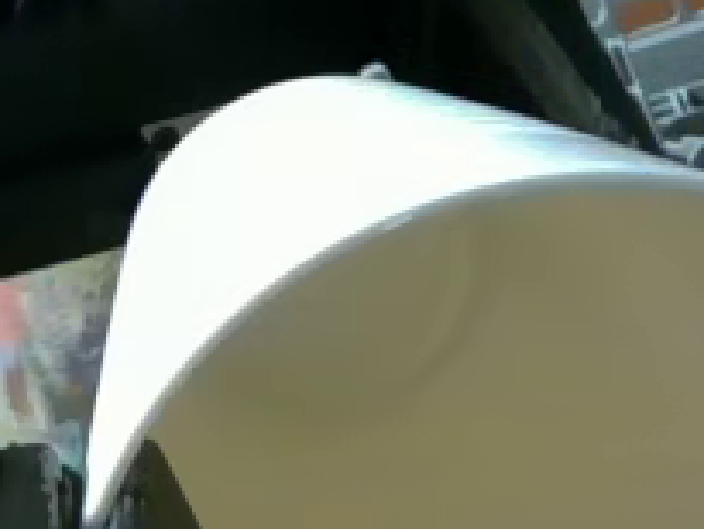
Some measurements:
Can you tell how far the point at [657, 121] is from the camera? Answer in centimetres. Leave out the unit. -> 76.6
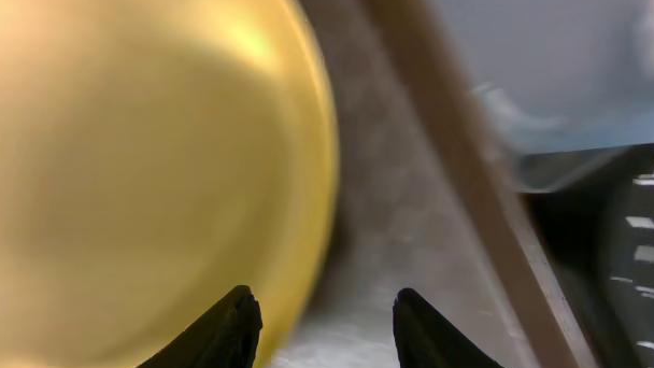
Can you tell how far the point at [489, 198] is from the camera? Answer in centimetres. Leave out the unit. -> 13.0
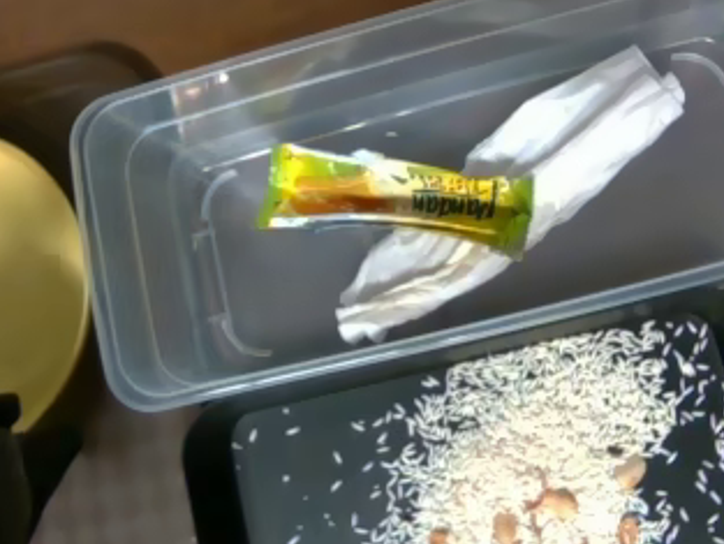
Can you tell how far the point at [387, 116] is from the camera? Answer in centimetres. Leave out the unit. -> 38.7
